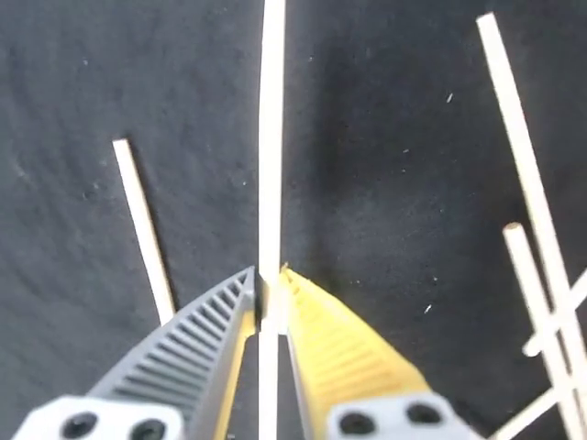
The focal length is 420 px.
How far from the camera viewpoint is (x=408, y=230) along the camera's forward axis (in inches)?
6.06

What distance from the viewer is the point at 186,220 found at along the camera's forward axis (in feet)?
0.505

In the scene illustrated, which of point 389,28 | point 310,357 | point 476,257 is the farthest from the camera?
point 476,257

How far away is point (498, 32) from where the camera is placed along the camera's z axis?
127mm

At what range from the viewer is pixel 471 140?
140 mm

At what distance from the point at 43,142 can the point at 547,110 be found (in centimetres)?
16.8

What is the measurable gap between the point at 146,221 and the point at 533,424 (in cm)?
19.7

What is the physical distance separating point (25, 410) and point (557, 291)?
240 millimetres

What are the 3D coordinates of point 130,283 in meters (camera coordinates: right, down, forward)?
(-0.060, 0.027, 0.166)

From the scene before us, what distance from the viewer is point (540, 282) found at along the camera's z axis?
162 millimetres

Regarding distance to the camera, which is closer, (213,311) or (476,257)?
(213,311)

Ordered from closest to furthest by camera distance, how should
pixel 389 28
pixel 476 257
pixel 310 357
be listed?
pixel 310 357 < pixel 389 28 < pixel 476 257

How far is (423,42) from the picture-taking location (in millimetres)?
129

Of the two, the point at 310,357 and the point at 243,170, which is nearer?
the point at 310,357

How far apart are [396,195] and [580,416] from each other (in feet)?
0.480

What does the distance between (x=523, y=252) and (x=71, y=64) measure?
0.170 metres

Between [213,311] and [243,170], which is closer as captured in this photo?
[213,311]

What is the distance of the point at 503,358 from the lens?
17.8 cm

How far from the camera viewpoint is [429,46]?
129 mm

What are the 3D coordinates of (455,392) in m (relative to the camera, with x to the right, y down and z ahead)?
(0.076, 0.079, 0.186)

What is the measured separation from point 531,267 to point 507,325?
2.8cm

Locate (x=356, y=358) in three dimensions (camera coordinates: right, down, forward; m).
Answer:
(0.016, 0.032, 0.094)

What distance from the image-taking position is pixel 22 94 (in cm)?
13.7
